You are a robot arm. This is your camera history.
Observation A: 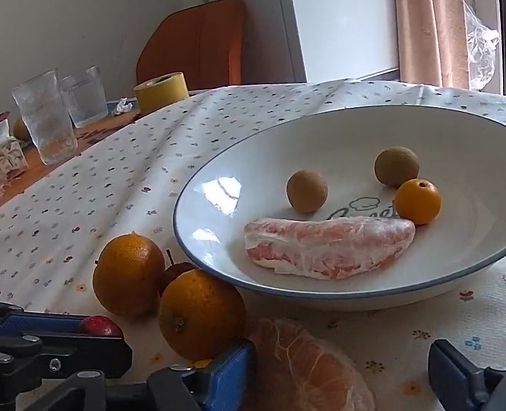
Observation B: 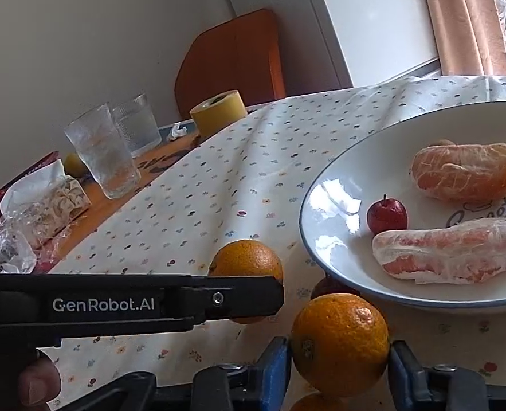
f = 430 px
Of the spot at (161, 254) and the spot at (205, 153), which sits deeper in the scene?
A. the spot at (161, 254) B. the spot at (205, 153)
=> B.
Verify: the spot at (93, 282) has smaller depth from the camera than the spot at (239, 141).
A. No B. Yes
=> B.
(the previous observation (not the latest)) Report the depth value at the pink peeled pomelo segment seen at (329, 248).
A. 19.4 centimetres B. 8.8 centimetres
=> A.
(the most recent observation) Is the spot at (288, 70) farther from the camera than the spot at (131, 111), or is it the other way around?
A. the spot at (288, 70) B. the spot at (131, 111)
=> A.
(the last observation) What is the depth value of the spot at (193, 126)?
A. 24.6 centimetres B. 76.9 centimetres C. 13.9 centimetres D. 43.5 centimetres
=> B.
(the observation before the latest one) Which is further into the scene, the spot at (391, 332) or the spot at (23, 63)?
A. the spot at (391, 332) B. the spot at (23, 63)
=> B.
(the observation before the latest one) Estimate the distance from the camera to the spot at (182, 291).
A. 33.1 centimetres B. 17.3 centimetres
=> B.
